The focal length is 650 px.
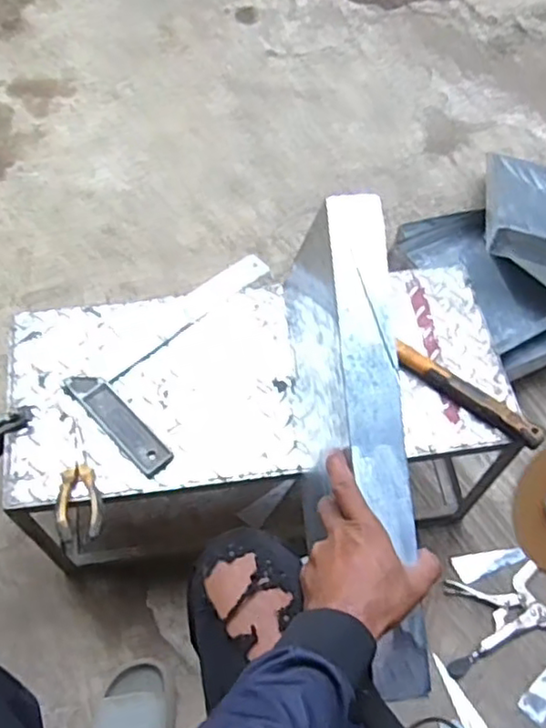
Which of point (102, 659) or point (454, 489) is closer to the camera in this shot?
point (102, 659)

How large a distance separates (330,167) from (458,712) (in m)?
1.152

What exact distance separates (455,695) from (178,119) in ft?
4.525

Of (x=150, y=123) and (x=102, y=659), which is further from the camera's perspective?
(x=150, y=123)

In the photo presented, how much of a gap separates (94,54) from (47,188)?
0.481m

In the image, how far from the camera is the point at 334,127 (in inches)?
63.92

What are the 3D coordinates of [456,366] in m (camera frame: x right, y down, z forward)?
(0.253, 0.004, 0.903)

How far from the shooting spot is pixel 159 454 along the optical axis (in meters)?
0.811

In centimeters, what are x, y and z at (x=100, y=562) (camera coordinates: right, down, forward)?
(-28.4, 32.6, 103.8)

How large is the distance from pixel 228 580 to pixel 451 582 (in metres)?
0.622

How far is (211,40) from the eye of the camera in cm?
179.5

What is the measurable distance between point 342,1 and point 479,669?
1723 mm

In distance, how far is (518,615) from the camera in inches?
39.50

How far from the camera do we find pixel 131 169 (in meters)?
1.521

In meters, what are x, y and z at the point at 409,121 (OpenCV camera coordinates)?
(0.335, -0.591, 1.649)

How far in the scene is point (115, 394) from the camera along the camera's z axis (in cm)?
85.4

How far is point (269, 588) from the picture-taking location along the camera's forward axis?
0.525 metres

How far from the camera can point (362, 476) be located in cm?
56.2

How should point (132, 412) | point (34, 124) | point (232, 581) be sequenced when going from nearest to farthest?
point (232, 581) < point (132, 412) < point (34, 124)

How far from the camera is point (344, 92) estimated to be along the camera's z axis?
168.0cm

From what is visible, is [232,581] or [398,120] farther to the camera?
[398,120]

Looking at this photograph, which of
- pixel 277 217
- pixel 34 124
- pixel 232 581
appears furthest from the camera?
pixel 34 124

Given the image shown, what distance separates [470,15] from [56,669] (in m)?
1.874
